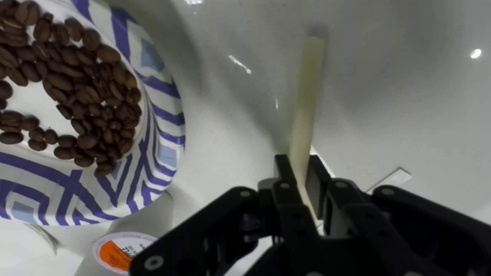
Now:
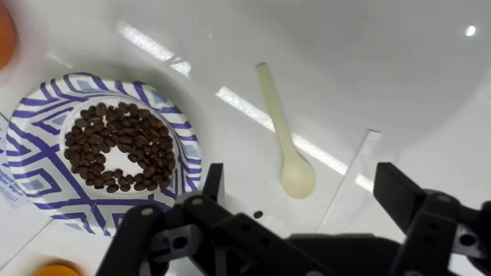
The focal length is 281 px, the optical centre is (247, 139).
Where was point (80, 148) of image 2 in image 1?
out of view
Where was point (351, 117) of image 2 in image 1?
[387, 145]
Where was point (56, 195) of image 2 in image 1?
out of view
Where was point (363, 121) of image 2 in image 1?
[399, 155]
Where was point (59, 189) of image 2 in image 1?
out of view
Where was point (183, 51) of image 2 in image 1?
out of view
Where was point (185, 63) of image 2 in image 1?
out of view
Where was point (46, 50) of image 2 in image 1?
out of view
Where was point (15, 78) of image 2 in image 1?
out of view
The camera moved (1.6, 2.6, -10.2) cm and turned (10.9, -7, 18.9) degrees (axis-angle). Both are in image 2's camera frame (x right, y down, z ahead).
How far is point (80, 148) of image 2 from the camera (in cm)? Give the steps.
In image 1: out of view, so can't triangulate
Depth by eye: about 24.8 cm
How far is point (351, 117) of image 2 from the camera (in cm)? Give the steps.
In image 1: (387, 145)
Lens distortion: small
With the camera's turn undone = (387, 145) rotated by (-10.9, 7, -18.9) degrees = (436, 145)
Parallax in x = 436 - 351 = 85 px
Pixels from centre = 436 - 247 = 189 px
Depth = (focal length * move right - pixels from centre * move ahead) / parallax = (281 * 1.6 - 189 * (-10.2)) / 85 = (449.6 - (-1927.8)) / 85 = 2377.4 / 85 = 28.0 cm
